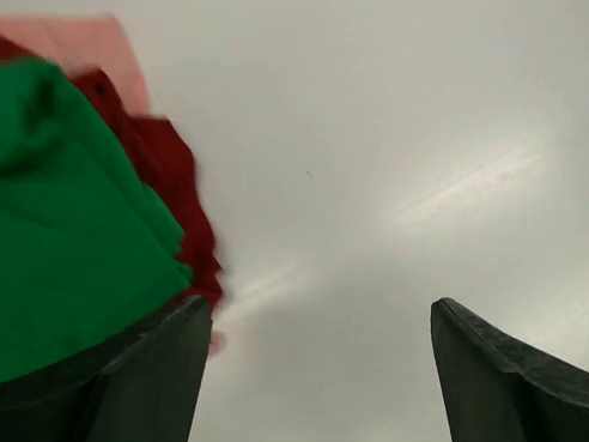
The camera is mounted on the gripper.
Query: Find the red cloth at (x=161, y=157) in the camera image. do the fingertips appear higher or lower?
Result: Lower.
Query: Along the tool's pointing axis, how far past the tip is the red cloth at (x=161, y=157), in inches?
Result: 7.3 inches.
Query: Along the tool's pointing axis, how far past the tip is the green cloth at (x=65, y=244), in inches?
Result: 3.9 inches.
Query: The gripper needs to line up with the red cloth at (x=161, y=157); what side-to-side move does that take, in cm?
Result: Left: 12.2 centimetres.
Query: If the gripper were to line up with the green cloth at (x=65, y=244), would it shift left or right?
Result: Left.
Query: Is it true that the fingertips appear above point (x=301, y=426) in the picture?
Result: Yes.
